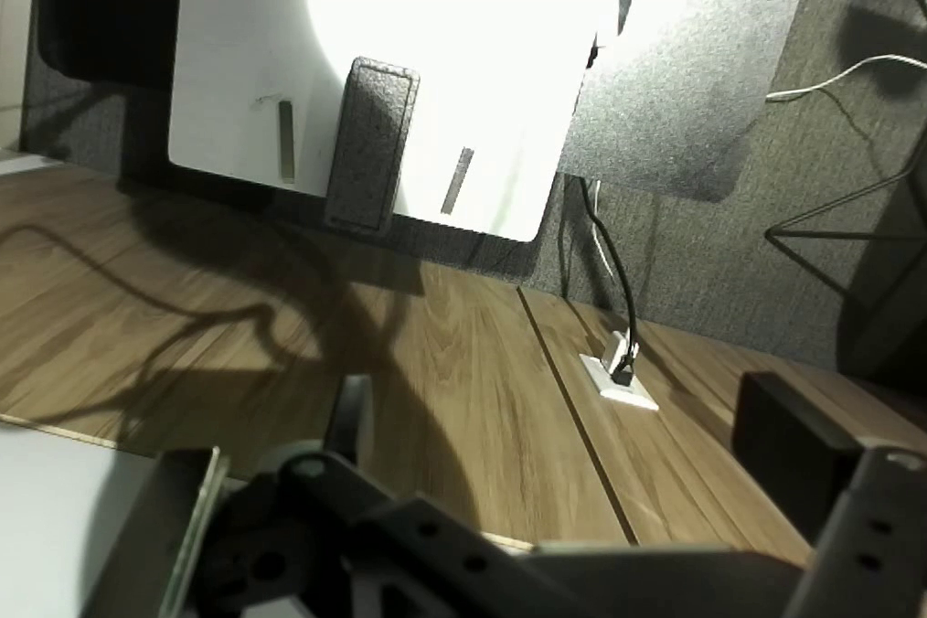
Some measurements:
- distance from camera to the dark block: 0.480m
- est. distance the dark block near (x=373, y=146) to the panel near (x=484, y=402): 0.359m
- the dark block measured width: 0.049m
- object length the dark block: 0.122m
